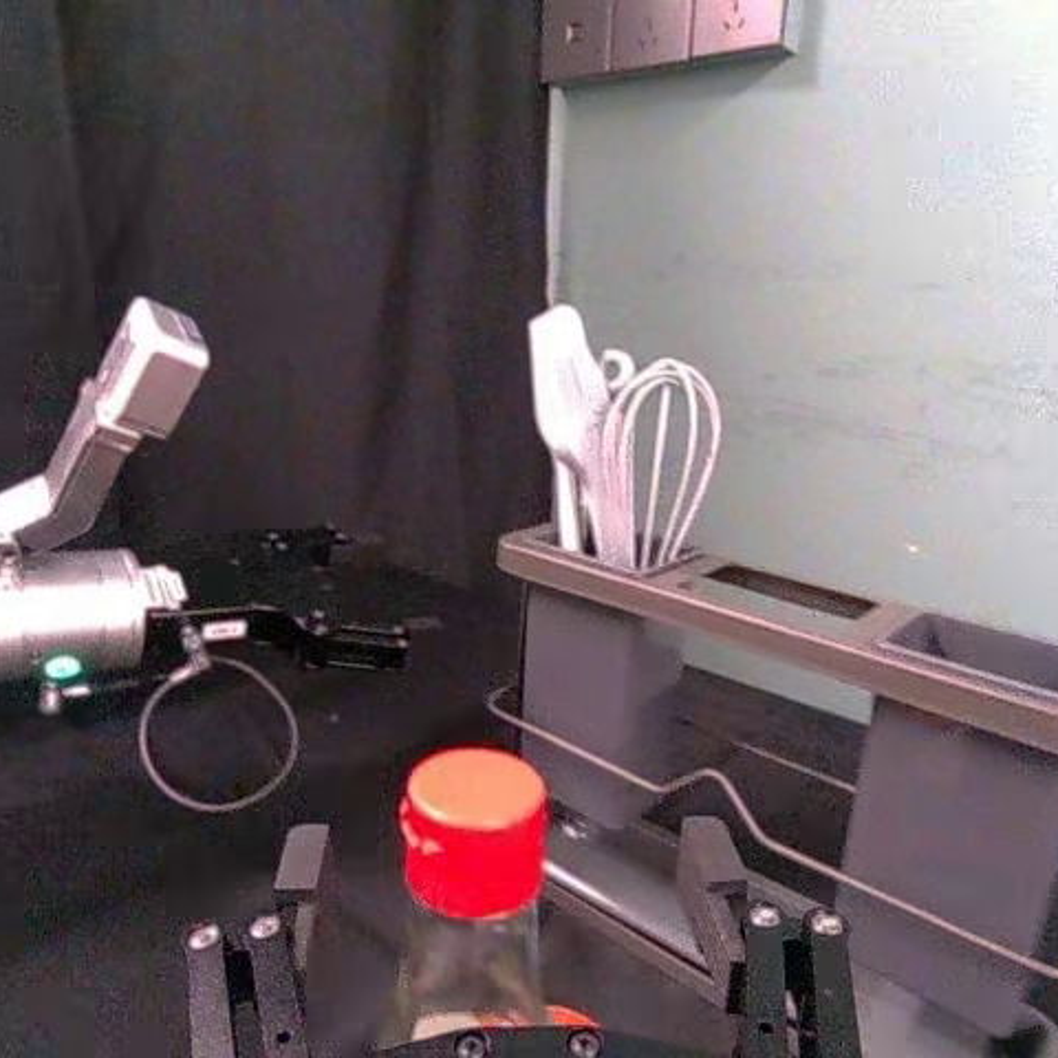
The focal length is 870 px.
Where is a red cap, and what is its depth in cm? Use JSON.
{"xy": [474, 803], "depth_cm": 17.4}
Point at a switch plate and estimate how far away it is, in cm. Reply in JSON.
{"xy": [651, 34], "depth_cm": 82.7}
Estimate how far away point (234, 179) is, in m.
0.82
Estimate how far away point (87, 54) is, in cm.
71.8
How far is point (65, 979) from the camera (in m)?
0.35
